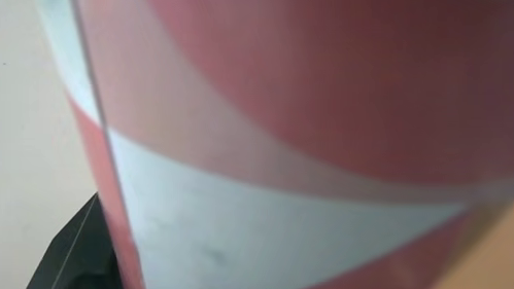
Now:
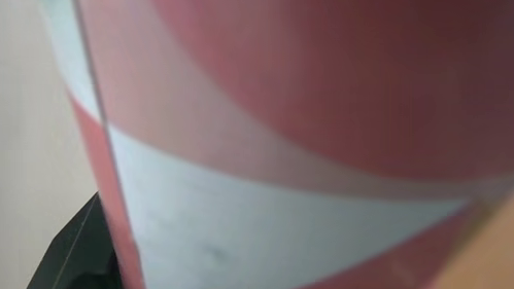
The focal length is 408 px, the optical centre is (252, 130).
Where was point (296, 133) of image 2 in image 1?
[296, 132]
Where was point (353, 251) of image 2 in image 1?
[356, 252]
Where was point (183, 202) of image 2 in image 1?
[183, 202]
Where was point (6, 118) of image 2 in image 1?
[9, 119]
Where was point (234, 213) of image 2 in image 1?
[234, 214]
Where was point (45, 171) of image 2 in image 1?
[49, 171]
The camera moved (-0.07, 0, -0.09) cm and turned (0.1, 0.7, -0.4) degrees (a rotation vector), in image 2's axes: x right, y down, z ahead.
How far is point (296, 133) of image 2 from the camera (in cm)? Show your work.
Match in image 1: (296, 132)
Lens distortion: small
Corrected for the turn = (296, 132) rotated by (-0.1, -0.7, 0.4) degrees = (291, 133)
Shift in x = 291 − 296 = -5 px, too small to triangulate
Estimated depth ≈ 4.9 cm
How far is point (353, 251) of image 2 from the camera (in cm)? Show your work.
Match in image 1: (356, 252)
Lens distortion: small
Corrected for the turn = (356, 252) rotated by (-0.1, -0.7, 0.4) degrees = (350, 253)
Shift in x = 350 − 353 = -3 px, too small to triangulate
Estimated depth ≈ 5.4 cm
